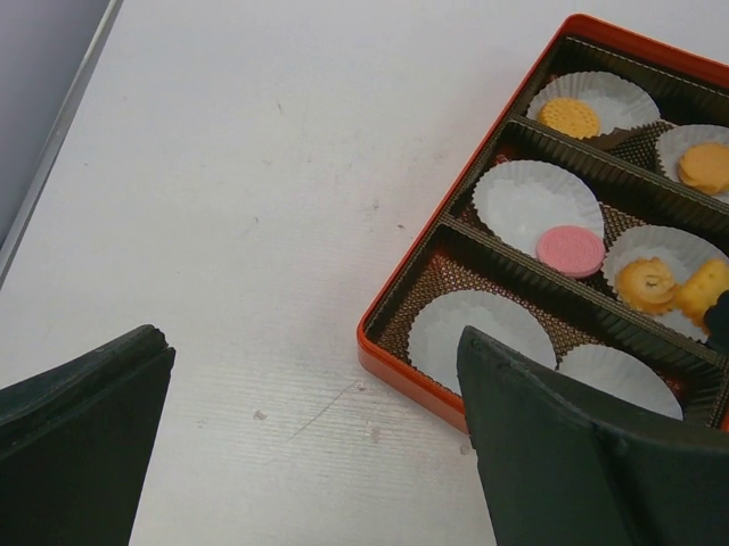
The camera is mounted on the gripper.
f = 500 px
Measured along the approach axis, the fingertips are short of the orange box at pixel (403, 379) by 6.3 cm.
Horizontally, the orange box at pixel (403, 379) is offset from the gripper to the right.
